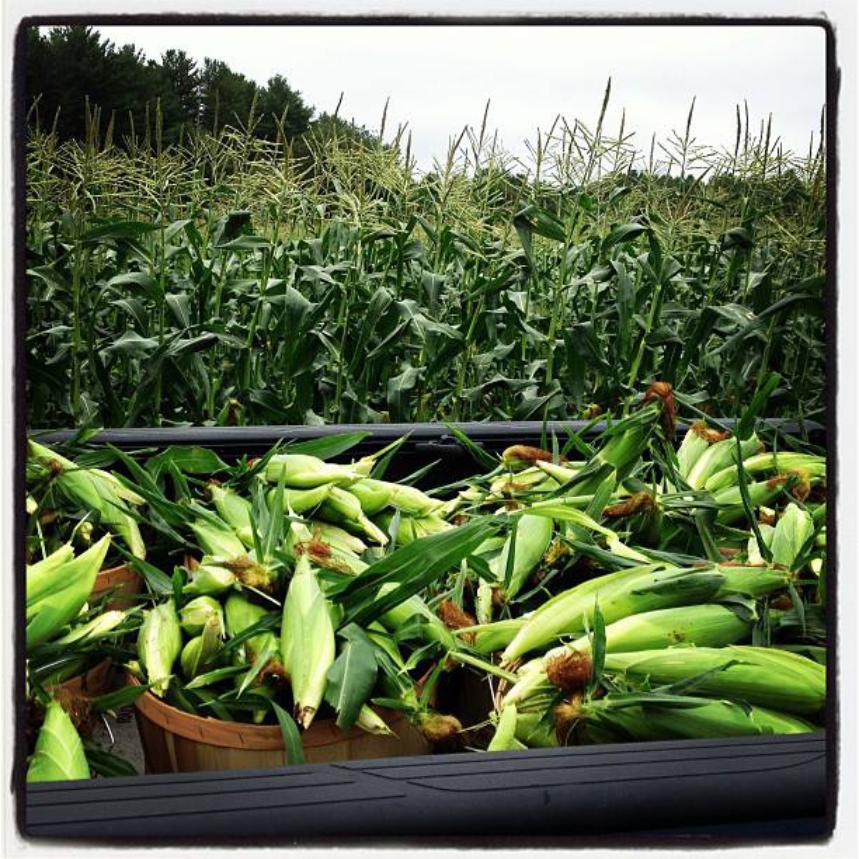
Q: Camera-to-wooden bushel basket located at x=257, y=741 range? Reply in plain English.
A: The wooden bushel basket located at x=257, y=741 appears at a camera distance of 2.00 metres.
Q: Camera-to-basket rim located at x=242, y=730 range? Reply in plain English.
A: The basket rim located at x=242, y=730 appears at a camera distance of 2.00 metres.
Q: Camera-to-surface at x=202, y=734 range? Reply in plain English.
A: The surface at x=202, y=734 appears at a camera distance of 2.02 metres.
